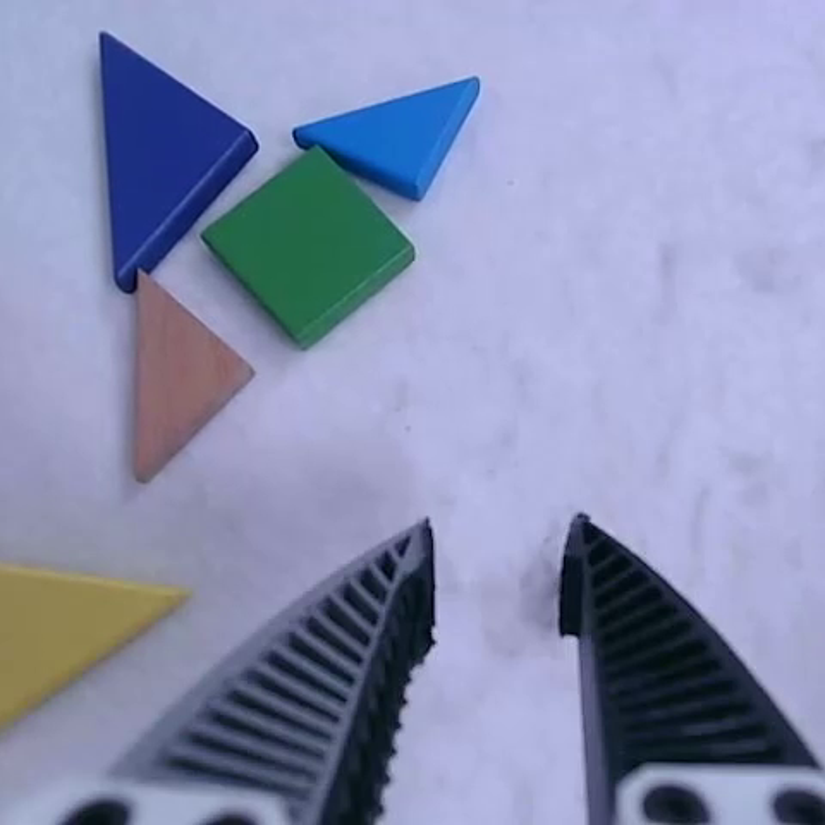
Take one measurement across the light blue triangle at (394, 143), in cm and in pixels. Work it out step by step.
True size ≈ 2.6 cm
Opposite edges: (383, 102), (411, 200)
Apparent size = √((411 − 383)² + (200 − 102)²) = 102 px
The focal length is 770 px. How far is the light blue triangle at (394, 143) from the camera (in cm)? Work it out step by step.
Depth = focal length × true size ÷ apparent size = 770 × 2.6 ÷ 102 = 19.6 cm
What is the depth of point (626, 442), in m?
0.181
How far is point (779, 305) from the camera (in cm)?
18.9
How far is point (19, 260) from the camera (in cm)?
18.9
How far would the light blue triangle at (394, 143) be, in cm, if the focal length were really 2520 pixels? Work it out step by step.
Depth = focal length × true size ÷ apparent size = 2520 × 2.6 ÷ 102 = 64.2 cm
